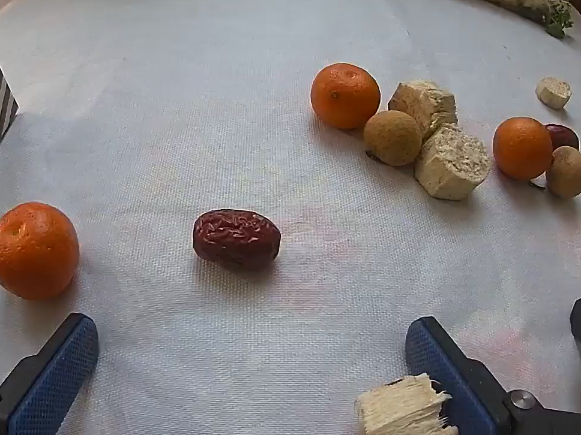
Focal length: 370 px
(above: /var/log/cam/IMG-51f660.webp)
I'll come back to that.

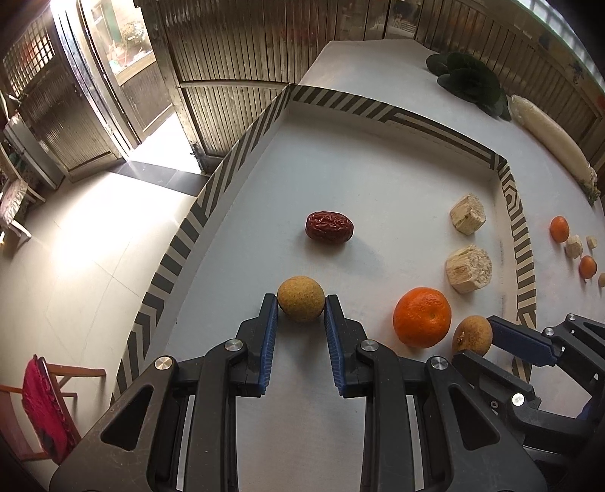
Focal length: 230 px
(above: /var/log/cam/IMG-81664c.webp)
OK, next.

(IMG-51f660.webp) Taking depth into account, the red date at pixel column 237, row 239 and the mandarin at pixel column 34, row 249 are 6.5 centimeters apart.
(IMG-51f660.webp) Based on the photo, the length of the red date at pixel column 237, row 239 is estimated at 2.9 centimeters.
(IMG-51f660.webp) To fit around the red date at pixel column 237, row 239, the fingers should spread 1.9 centimeters.
